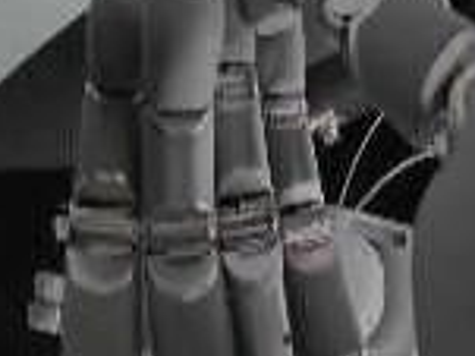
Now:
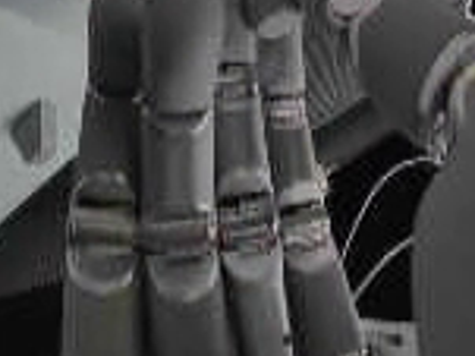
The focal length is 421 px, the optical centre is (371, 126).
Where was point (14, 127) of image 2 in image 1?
out of view
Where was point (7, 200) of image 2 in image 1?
[37, 29]
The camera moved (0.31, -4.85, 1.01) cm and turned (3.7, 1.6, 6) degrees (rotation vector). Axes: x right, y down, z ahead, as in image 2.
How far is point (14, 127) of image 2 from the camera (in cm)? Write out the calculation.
In image 1: out of view, so can't triangulate
Depth by eye ≈ 13.8 cm
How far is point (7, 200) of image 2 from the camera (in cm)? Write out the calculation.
In image 1: (37, 29)
Lens distortion: too large to triangulate
Depth by eye ≈ 19.8 cm
